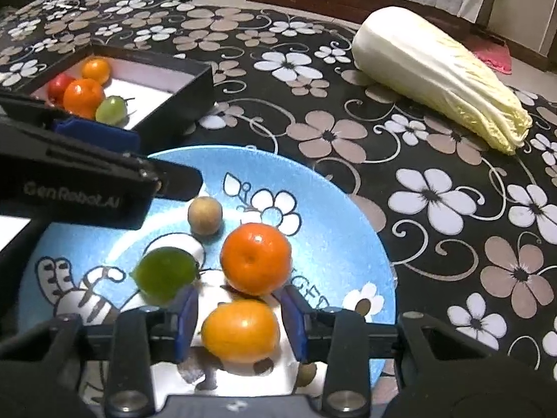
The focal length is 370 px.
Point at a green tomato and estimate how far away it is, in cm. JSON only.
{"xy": [167, 269], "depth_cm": 19.5}
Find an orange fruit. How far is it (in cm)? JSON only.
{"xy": [256, 253], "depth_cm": 18.9}
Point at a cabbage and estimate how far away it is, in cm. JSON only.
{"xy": [398, 47], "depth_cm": 31.1}
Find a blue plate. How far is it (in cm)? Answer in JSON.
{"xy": [78, 271], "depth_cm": 21.4}
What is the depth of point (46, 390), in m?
0.05
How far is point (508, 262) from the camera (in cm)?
22.0
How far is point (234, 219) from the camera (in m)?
0.25
